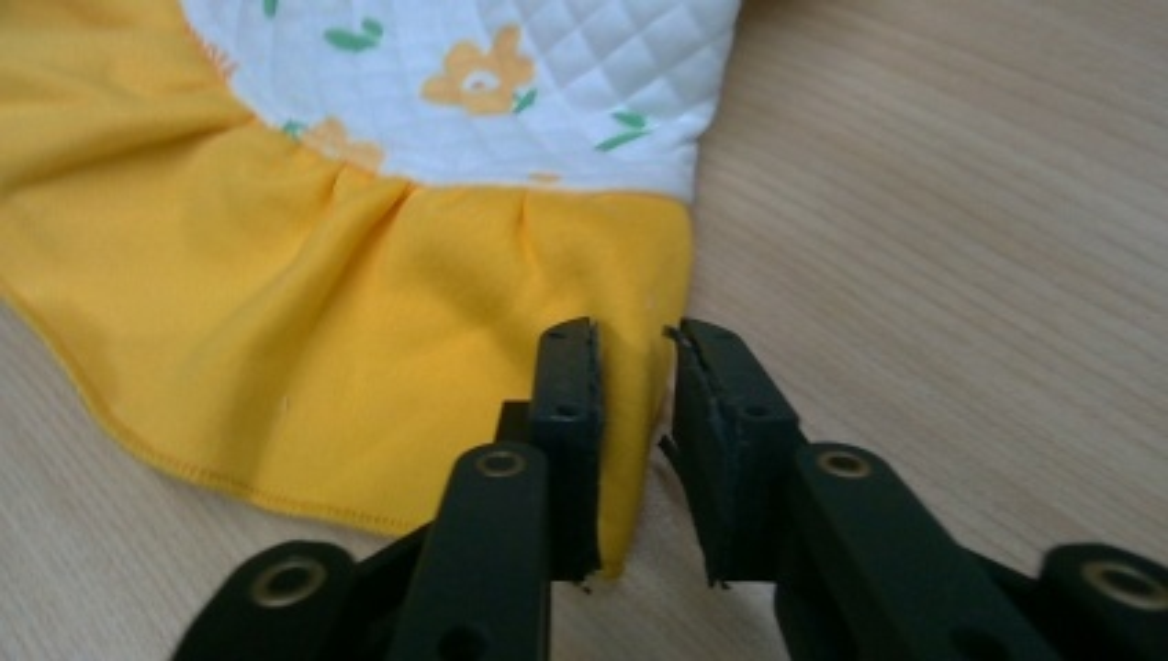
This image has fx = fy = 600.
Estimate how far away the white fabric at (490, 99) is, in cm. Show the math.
True size ≈ 12.2 cm
Endpoints: (243, 99), (714, 99)
Apparent size = 714 − 243 = 471 px
Distance = focal length × true size ÷ apparent size = 600 × 12.2 ÷ 471 = 15.5 cm
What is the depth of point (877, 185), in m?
0.138
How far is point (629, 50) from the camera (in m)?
0.136
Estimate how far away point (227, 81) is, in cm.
16.1
